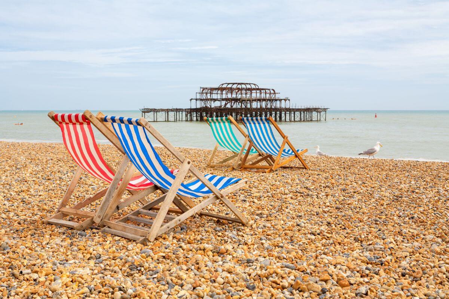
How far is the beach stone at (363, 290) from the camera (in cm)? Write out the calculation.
Endpoints: (356, 290), (368, 290)
Actual span ≈ 6.5 cm
Span in pixels = 368 - 356 = 12 px
Focal length ≈ 400 px
Distance from the camera = focal length * actual span / span in pixels = 400 * 6.5 / 12 = 216.7 cm
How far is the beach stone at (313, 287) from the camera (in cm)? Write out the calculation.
Endpoints: (305, 284), (321, 288)
Actual span ≈ 9.1 cm
Span in pixels = sqrt((321 - 305)^2 + (288 - 284)^2) = 16 px
Distance from the camera = focal length * actual span / span in pixels = 400 * 9.1 / 16 = 227.5 cm
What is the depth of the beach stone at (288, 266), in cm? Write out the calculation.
Endpoints: (281, 263), (295, 267)
Actual span ≈ 8.7 cm
Span in pixels = sqrt((295 - 281)^2 + (267 - 263)^2) = 15 px
Distance from the camera = focal length * actual span / span in pixels = 400 * 8.7 / 15 = 232.0 cm
